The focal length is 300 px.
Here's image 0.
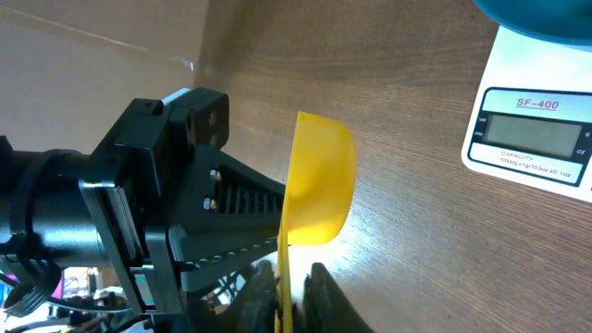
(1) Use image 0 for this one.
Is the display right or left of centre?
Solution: Right.
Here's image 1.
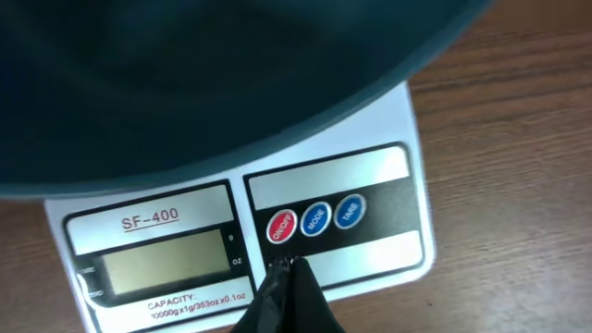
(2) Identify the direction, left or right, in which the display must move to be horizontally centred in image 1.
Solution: Right.
